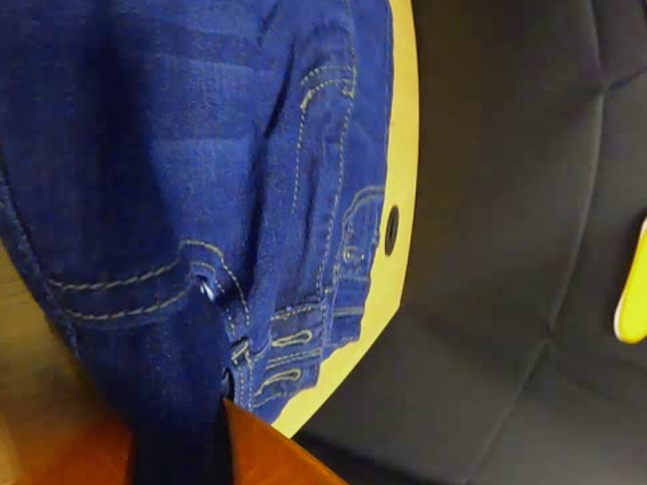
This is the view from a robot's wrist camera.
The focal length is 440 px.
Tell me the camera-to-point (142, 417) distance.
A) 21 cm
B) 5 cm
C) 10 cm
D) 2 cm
C) 10 cm

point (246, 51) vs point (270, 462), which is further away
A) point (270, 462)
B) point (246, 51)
B) point (246, 51)

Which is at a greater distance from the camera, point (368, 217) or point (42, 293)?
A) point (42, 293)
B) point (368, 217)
B) point (368, 217)

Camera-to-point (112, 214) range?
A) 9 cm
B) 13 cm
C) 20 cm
A) 9 cm

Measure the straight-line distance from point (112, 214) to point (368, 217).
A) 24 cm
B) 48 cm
A) 24 cm

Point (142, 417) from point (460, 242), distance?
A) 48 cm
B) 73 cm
A) 48 cm

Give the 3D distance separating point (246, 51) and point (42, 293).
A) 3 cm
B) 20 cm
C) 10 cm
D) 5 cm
C) 10 cm

